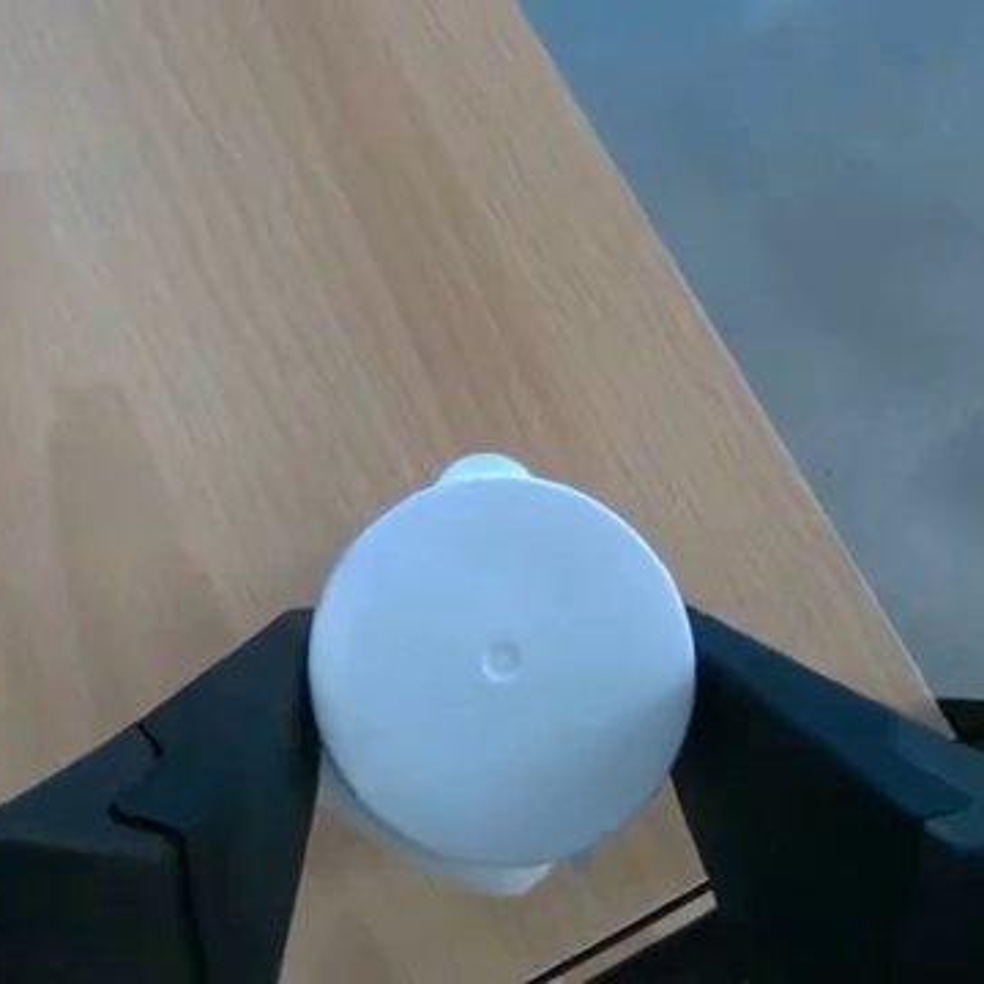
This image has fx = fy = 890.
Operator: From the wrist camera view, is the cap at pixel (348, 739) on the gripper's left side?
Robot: yes
